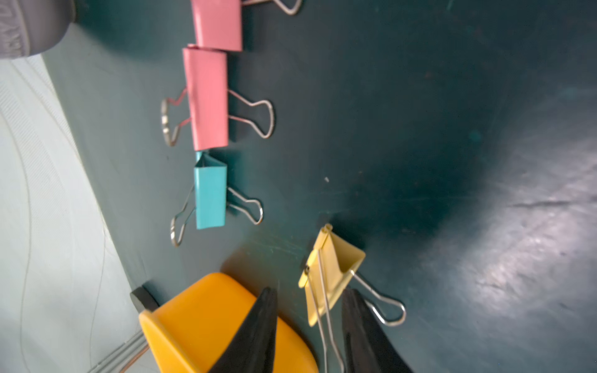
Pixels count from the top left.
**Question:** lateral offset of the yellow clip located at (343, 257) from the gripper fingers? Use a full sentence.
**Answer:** Measured left/right from the fingertips, the yellow clip located at (343, 257) sits 2.0 centimeters right.

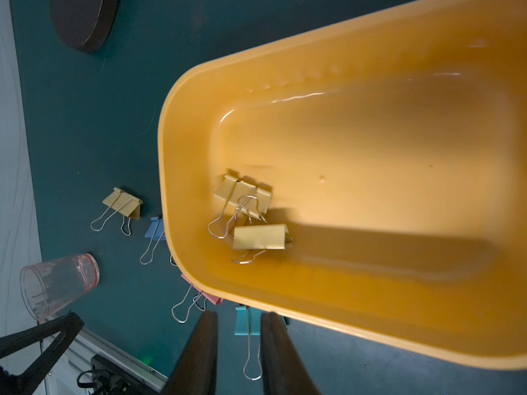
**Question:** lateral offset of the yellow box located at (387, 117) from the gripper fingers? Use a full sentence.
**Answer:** Measured left/right from the fingertips, the yellow box located at (387, 117) sits 11.3 centimeters right.

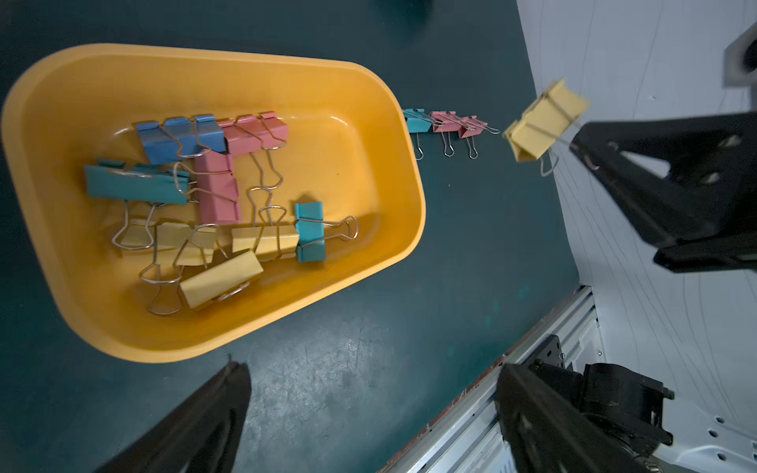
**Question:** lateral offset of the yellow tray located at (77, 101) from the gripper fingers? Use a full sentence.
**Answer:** Measured left/right from the fingertips, the yellow tray located at (77, 101) sits 16.1 centimeters left.

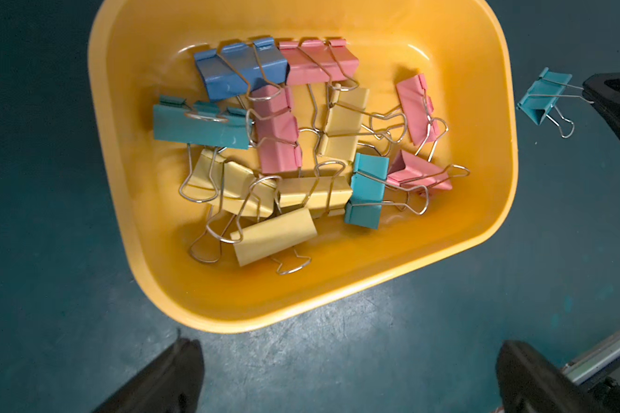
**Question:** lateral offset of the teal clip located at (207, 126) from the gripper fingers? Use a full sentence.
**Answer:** Measured left/right from the fingertips, the teal clip located at (207, 126) sits 8.1 centimeters left.

